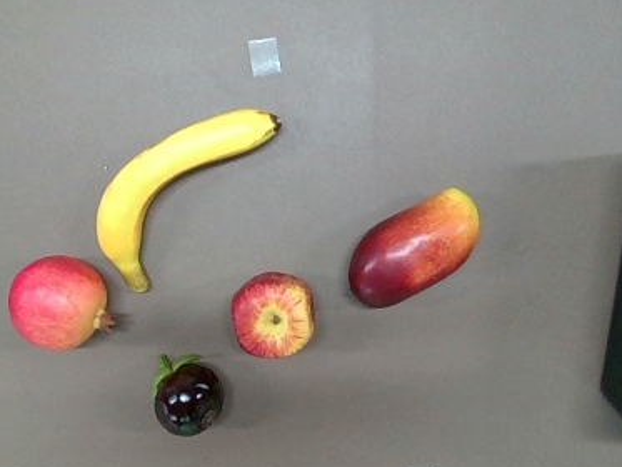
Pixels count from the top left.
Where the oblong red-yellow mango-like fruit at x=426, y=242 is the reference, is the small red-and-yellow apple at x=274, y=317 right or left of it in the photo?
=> left
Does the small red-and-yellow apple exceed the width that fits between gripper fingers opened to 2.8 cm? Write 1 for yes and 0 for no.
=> 1
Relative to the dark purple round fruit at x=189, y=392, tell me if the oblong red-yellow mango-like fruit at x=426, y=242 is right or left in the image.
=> right
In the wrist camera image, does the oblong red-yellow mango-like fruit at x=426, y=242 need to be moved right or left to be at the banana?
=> left
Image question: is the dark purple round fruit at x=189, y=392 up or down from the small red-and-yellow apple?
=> down
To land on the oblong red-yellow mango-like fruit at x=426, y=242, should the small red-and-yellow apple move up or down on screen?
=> up
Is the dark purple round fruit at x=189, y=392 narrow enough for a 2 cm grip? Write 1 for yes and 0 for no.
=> 0
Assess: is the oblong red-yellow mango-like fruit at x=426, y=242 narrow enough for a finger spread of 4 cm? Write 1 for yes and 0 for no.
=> 0
